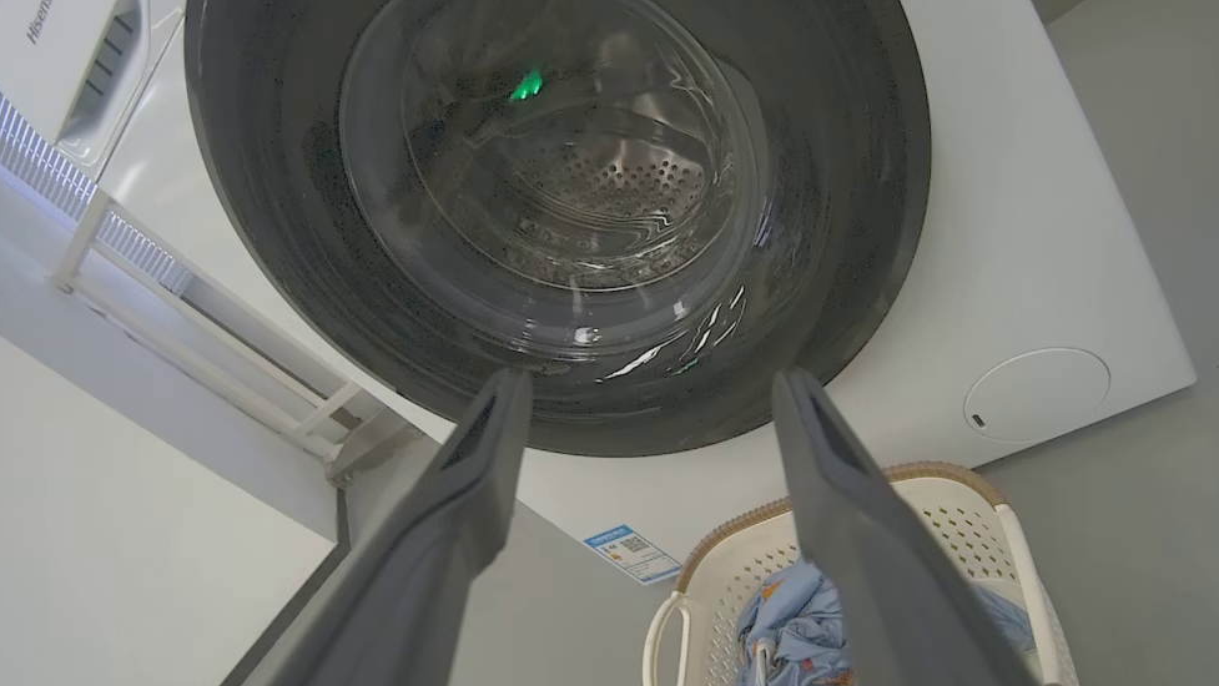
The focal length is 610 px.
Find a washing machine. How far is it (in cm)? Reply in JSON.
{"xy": [597, 115], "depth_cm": 40.0}
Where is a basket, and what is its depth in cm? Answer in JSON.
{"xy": [746, 551], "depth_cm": 50.3}
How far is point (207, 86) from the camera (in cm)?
35.6
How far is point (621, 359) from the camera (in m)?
0.458
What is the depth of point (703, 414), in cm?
44.7
